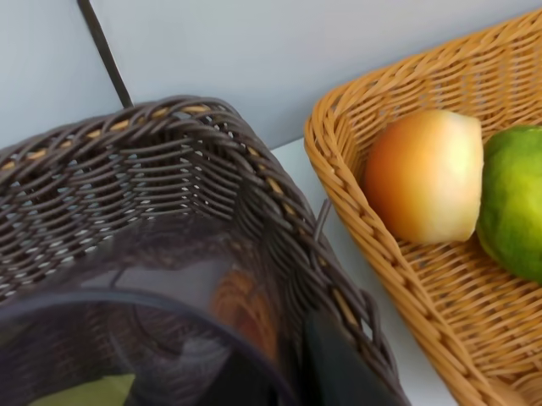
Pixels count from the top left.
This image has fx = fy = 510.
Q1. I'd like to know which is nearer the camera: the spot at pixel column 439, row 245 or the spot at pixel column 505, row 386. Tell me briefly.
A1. the spot at pixel column 505, row 386

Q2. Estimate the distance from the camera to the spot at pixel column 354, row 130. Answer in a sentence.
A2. The spot at pixel column 354, row 130 sits about 28.0 cm away.

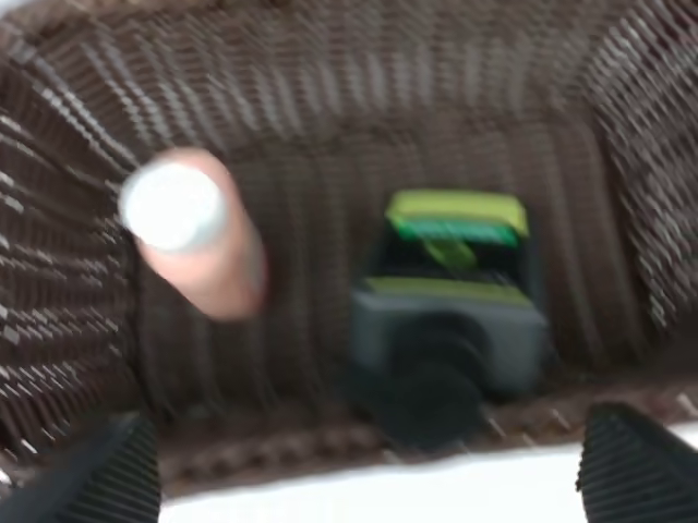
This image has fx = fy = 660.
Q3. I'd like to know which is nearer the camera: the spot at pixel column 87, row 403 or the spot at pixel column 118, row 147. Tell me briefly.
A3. the spot at pixel column 87, row 403

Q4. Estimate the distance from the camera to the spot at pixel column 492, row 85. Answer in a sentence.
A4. The spot at pixel column 492, row 85 sits about 34.8 cm away.

